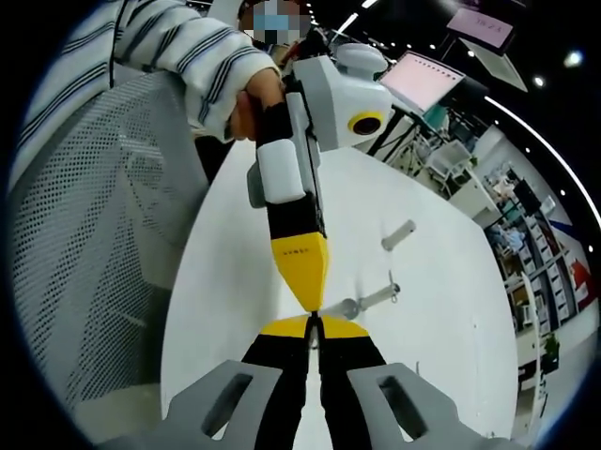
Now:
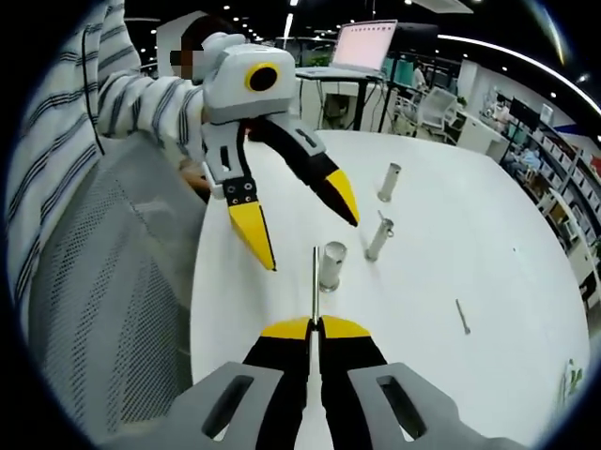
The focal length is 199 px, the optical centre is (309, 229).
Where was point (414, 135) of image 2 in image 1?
[416, 174]
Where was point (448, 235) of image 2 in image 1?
[427, 300]
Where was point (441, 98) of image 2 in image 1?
[457, 152]
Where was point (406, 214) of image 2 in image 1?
[401, 269]
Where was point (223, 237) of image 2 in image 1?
[220, 234]
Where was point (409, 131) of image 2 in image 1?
[413, 168]
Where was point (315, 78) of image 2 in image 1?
hidden
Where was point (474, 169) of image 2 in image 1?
[466, 237]
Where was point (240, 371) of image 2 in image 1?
on the gripper
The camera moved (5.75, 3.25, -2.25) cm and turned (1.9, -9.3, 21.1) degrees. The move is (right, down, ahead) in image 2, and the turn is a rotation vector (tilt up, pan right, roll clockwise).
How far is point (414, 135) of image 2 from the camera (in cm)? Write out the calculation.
Match in image 1: (416, 174)
Lens distortion: too large to triangulate
Estimated depth ≈ 210.6 cm
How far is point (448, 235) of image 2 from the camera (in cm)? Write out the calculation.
Match in image 1: (427, 300)
Lens distortion: too large to triangulate
Estimated depth ≈ 27.4 cm
